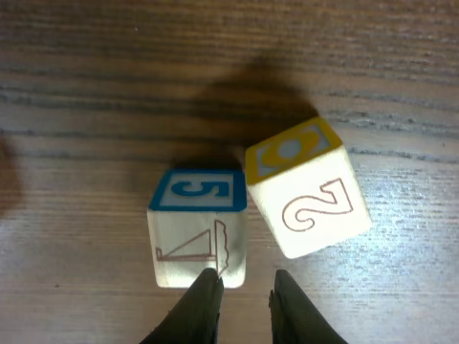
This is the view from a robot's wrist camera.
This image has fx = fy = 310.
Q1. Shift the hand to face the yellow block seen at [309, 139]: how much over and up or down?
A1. right: 2.1 centimetres / up: 4.0 centimetres

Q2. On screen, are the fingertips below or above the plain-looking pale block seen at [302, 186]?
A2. below

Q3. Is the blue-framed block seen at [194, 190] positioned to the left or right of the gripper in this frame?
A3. left

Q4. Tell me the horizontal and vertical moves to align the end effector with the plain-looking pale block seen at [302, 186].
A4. right: 1.7 centimetres / up: 3.0 centimetres

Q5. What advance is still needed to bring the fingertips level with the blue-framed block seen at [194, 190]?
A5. approximately 1.9 centimetres

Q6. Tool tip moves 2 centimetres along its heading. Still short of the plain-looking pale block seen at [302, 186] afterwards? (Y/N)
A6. N

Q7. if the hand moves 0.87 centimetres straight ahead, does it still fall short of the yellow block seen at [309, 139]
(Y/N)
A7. Y

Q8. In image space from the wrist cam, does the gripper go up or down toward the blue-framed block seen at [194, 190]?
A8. up

